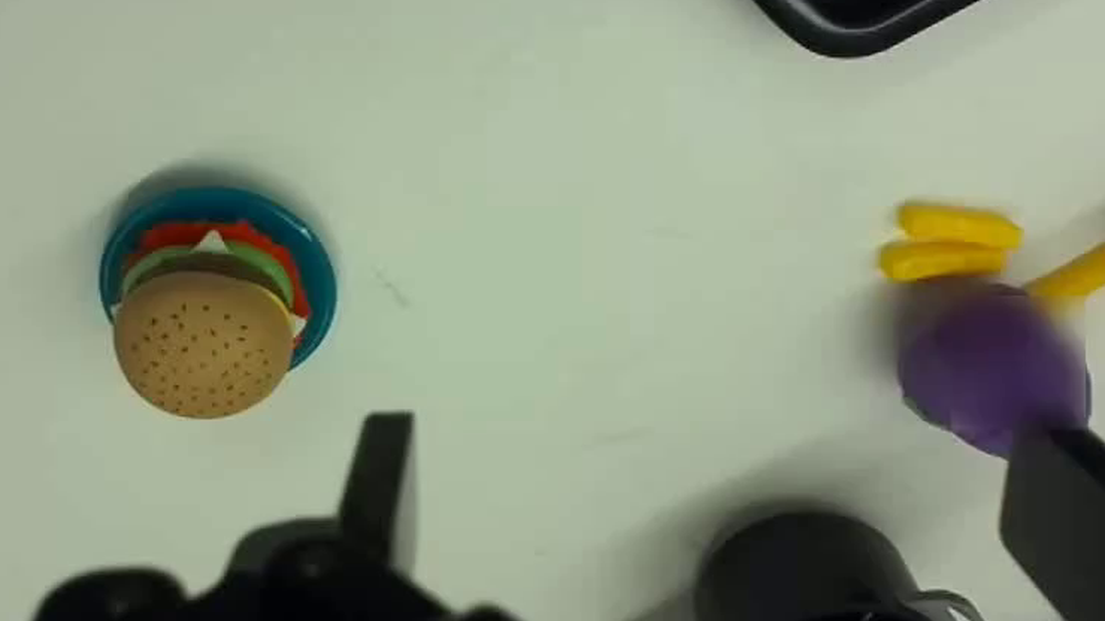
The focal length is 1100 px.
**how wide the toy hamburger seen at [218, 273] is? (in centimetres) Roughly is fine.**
9 cm

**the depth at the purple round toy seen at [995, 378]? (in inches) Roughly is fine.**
18 in

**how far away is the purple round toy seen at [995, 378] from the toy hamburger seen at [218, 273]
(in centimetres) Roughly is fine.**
32 cm

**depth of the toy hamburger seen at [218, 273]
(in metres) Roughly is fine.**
0.42 m

